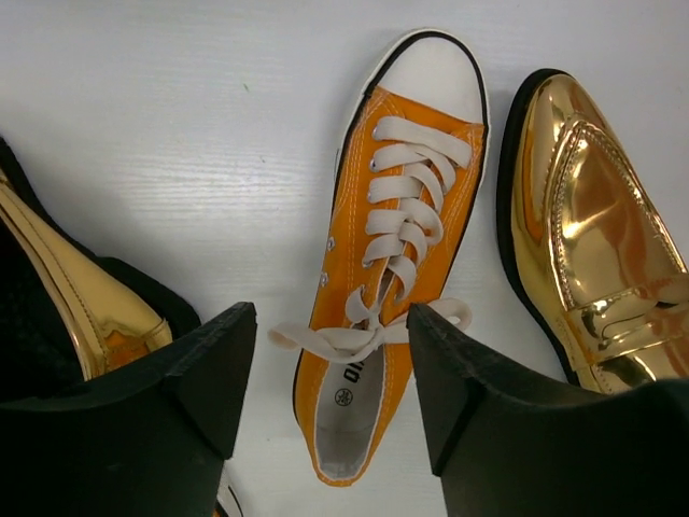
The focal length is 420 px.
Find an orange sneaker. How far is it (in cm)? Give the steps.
Position in the image: (412, 156)
Endpoints: (315, 469), (472, 56)
Size in pixels = √((472 - 315)² + (469 - 56)²) = 442 px
True size ≈ 23.1 cm
Distance = focal length × true size / size in pixels = 420 × 23.1 / 442 = 22.0 cm
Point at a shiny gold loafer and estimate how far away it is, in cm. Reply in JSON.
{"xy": [594, 264], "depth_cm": 22.6}
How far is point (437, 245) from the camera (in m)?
0.233
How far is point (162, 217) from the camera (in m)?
0.258
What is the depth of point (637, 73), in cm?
27.4
